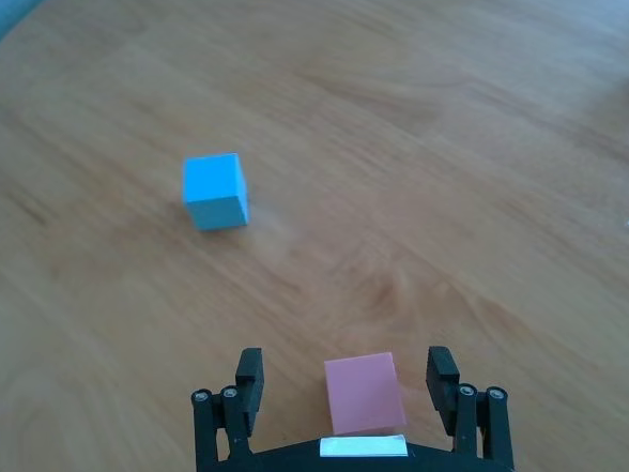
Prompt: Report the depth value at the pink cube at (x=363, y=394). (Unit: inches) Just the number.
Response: 7

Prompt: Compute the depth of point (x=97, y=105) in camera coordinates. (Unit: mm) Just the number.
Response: 303

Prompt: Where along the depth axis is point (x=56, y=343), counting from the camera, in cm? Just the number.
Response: 22

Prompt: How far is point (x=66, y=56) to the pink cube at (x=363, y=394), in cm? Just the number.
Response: 34

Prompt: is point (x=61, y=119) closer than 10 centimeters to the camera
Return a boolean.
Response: False

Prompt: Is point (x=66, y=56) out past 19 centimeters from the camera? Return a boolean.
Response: True

